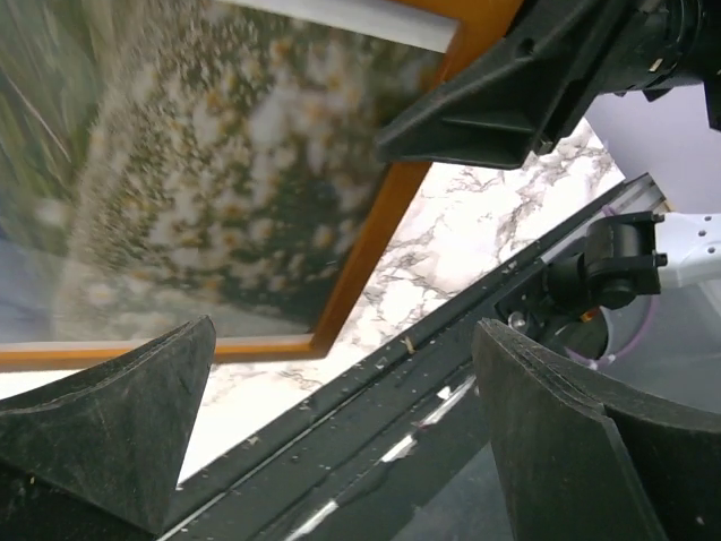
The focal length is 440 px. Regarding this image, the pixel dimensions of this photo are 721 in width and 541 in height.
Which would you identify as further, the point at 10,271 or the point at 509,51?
the point at 10,271

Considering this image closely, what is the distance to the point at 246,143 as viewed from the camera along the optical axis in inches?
8.45

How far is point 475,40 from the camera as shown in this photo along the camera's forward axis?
0.20 metres

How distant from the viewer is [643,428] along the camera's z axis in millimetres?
61

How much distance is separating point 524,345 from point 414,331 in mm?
369

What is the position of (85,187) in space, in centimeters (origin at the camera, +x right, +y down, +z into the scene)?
(-13.1, -4.0, 21.1)

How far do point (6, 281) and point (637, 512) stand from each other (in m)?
0.30

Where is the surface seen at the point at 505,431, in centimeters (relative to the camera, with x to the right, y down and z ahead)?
(3.9, 4.3, 11.7)

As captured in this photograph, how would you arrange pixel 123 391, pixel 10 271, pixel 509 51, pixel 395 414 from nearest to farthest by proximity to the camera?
pixel 123 391 → pixel 509 51 → pixel 10 271 → pixel 395 414

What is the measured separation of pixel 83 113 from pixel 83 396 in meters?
0.15

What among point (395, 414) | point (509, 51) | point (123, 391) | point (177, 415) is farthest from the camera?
point (395, 414)

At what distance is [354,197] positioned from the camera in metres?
0.26

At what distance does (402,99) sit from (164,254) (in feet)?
0.52

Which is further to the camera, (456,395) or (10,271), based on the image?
(456,395)

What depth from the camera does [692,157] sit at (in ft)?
2.13

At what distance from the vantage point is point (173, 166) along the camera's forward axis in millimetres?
214

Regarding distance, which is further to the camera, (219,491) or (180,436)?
(219,491)

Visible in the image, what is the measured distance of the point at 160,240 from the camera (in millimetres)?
248

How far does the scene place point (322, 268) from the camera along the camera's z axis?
0.992ft

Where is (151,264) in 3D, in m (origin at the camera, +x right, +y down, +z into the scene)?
(-0.123, -0.004, 0.260)

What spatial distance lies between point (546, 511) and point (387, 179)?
0.19m

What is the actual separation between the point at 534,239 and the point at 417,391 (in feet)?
0.88

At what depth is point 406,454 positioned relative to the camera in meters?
0.43
